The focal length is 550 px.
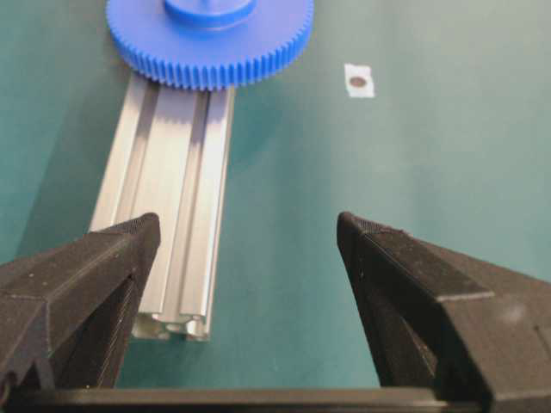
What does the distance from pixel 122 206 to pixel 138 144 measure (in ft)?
0.135

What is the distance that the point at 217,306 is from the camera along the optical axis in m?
0.268

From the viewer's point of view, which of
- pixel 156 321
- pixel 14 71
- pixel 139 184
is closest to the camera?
pixel 156 321

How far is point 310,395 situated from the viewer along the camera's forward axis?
83 millimetres

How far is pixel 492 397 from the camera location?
3.28 inches

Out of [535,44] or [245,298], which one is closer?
[245,298]

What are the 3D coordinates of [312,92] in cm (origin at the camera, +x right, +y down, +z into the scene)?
(3.1, -7.2, 35.9)

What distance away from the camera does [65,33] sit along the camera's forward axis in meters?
0.392

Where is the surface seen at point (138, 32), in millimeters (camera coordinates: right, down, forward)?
(-72, -96, 308)

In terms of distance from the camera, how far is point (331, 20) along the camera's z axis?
40.6 cm

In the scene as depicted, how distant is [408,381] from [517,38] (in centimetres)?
35.5

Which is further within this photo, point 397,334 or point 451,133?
point 451,133

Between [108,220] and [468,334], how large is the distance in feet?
0.687

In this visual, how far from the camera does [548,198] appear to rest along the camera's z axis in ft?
1.021

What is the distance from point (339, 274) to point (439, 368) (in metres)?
0.187

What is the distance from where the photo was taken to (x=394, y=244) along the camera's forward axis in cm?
12.6

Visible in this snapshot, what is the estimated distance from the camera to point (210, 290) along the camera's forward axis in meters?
0.262

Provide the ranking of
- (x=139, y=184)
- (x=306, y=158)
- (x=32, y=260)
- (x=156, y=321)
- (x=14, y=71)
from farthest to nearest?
(x=14, y=71) > (x=306, y=158) > (x=139, y=184) > (x=156, y=321) > (x=32, y=260)

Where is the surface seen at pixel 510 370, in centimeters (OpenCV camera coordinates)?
(3.9, 2.7, 8.7)

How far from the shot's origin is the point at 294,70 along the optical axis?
1.218ft

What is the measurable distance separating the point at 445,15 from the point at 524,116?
112 mm

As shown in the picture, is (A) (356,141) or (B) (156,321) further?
(A) (356,141)

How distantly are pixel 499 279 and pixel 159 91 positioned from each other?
0.816 ft
